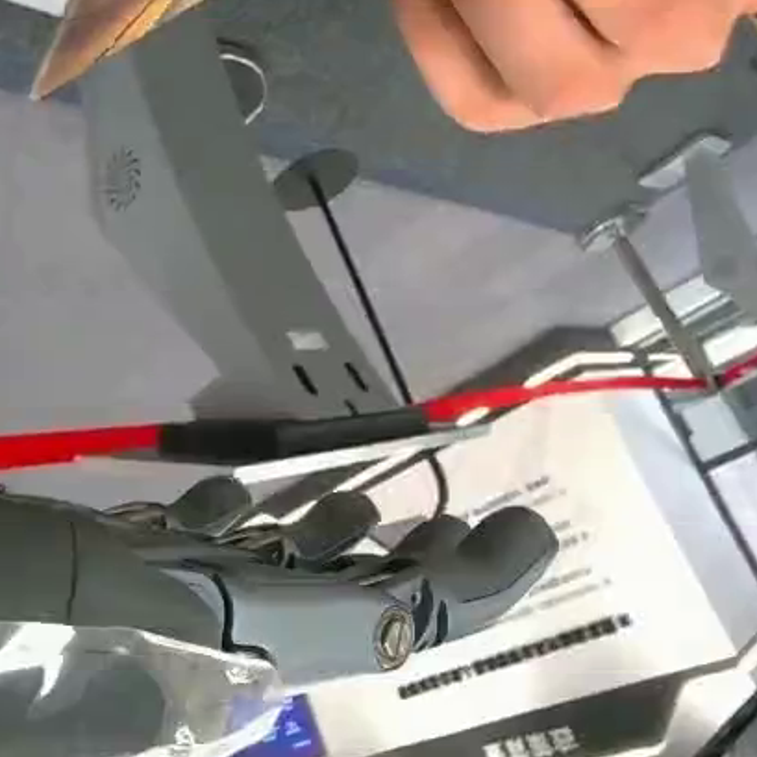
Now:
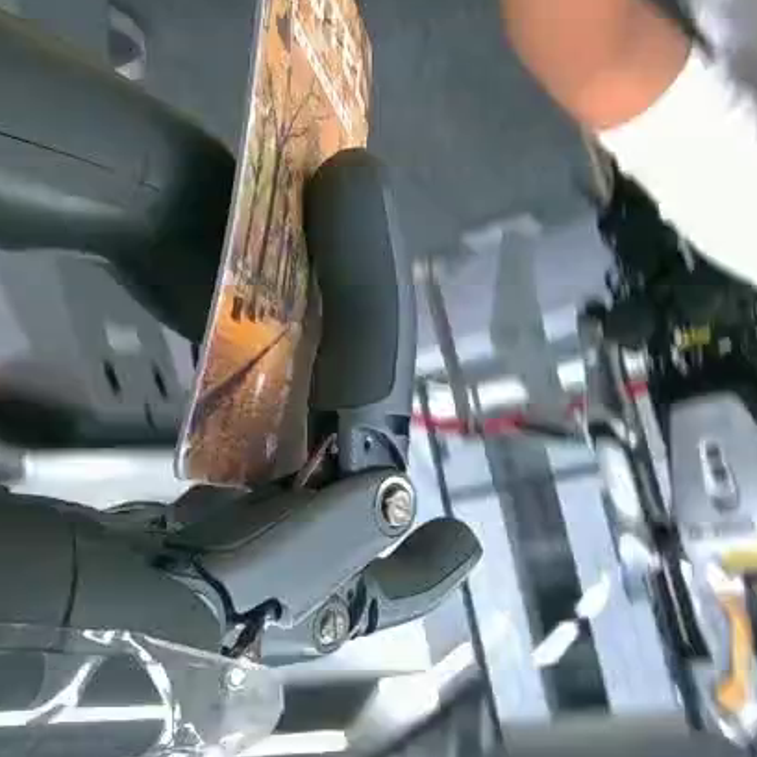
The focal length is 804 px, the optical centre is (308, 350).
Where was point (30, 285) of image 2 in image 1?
[203, 312]
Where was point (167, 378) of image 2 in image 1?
[363, 371]
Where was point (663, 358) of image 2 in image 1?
out of view
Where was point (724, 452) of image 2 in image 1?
out of view
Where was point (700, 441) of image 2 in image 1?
out of view
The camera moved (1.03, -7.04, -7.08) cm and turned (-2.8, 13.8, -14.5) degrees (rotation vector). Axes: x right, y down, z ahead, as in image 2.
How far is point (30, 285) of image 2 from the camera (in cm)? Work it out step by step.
Same point in image 1: (203, 312)
Lens distortion: small
Without the rotation = (203, 312) rotated by (2.8, -13.8, 14.5) degrees = (16, 217)
Shift in y = 217 - 285 = -68 px
Pixels from centre = 217 - 350 = -133 px
Depth = (focal length * move down - pixels from centre * move ahead) / shift = (804 * (-7.04) - (-133) * (-7.08)) / (-68) = (-5660.16 - 941.64) / (-68) = -6601.8 / (-68) = 97.1 cm
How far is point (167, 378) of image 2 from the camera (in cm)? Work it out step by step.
Same point in image 1: (363, 371)
Lens distortion: small
Without the rotation = (363, 371) rotated by (2.8, -13.8, 14.5) degrees = (168, 321)
Shift in y = 321 - 378 = -57 px
Pixels from centre = 321 - 350 = -29 px
Depth = (focal length * move down - pixels from centre * move ahead) / shift = (804 * (-7.04) - (-29) * (-7.08)) / (-57) = (-5660.16 - 205.32) / (-57) = -5865.48 / (-57) = 102.9 cm
